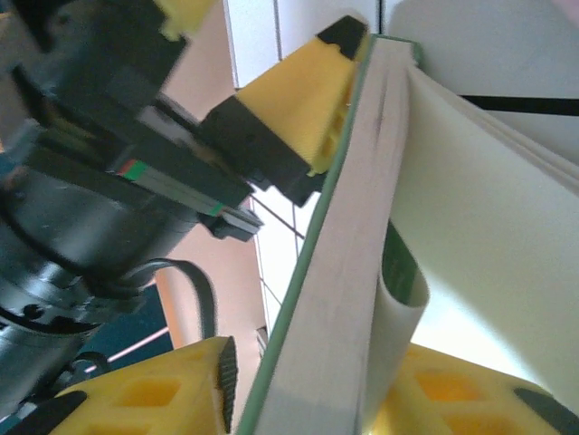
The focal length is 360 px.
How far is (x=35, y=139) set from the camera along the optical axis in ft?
0.229

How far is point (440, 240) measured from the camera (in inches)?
5.14

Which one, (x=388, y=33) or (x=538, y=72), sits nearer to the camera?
(x=538, y=72)

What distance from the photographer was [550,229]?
9.6 centimetres

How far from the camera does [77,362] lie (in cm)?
14.4

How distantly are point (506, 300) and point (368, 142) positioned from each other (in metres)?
0.074

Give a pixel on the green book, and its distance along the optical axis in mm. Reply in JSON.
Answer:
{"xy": [335, 299], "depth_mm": 63}

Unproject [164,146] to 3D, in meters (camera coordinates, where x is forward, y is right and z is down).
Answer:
(0.086, -0.030, -0.018)

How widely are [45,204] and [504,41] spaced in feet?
0.447

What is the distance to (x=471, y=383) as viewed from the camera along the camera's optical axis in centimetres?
6.6

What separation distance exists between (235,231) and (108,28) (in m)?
0.085

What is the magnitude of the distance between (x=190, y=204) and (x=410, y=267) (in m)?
0.066

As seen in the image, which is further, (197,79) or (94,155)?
(197,79)

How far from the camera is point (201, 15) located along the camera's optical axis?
76 mm

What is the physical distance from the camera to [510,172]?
10.1 centimetres

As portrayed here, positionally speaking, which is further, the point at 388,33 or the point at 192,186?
the point at 388,33

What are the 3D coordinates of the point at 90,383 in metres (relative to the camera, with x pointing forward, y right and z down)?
(0.067, -0.037, 0.030)

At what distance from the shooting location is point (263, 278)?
0.391 meters
